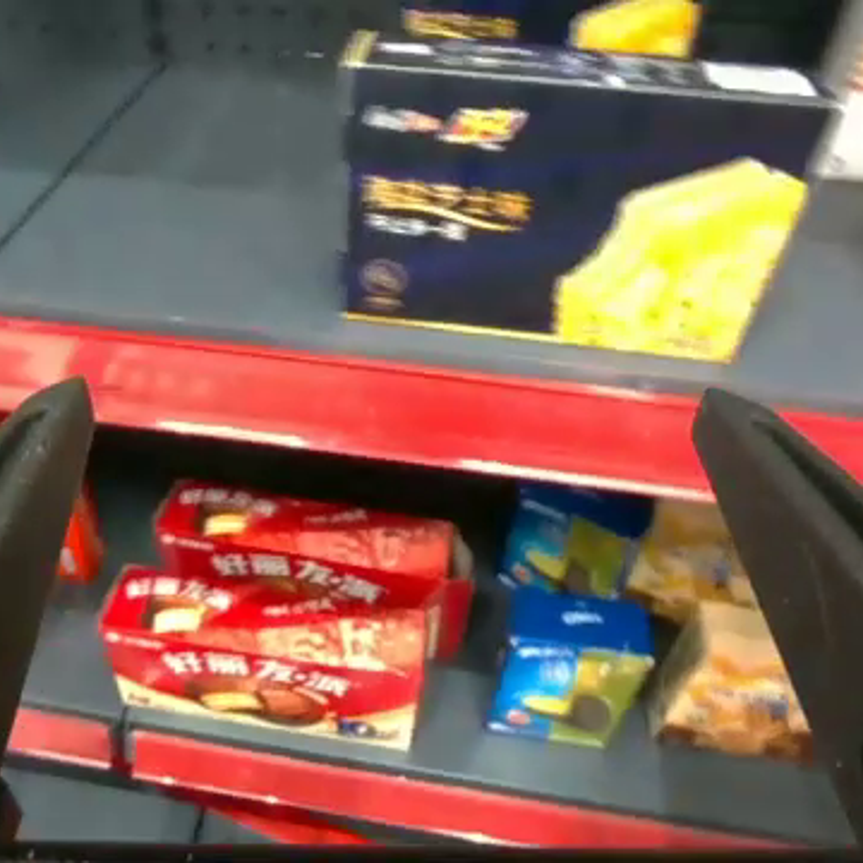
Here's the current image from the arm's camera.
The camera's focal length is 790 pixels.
Jaw opening for the dark blue cracker box at pixel <578, 660>? Answer in a sentence.

Edge to edge, the dark blue cracker box at pixel <578, 660> spans 8.2 cm.

Distance of the dark blue cracker box at pixel <578, 660> from the lens? Answer in a sentence.

In this image, the depth of the dark blue cracker box at pixel <578, 660> is roughly 46.9 cm.

